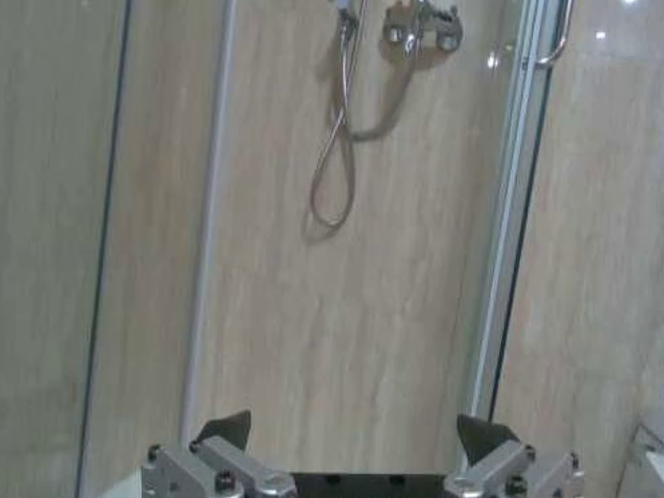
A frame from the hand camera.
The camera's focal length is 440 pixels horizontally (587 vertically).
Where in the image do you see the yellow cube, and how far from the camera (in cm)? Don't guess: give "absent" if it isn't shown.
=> absent
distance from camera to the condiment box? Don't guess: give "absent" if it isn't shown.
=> absent
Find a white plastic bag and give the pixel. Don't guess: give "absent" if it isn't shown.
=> absent
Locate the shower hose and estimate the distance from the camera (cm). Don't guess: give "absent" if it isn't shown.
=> (334, 143), 118.7 centimetres
